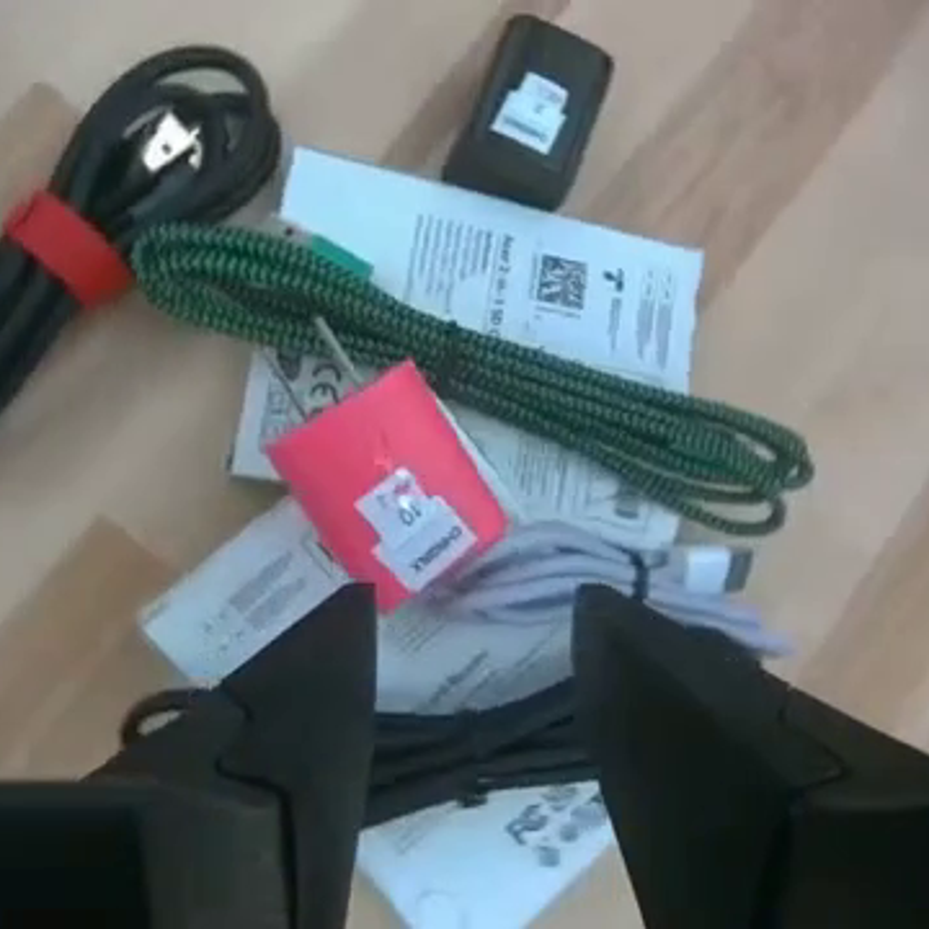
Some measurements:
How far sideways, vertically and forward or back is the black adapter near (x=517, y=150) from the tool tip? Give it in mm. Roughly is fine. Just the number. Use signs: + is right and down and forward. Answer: (18, -57, 125)
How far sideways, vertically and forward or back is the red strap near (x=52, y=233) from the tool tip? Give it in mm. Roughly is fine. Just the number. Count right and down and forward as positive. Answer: (-87, -40, 95)
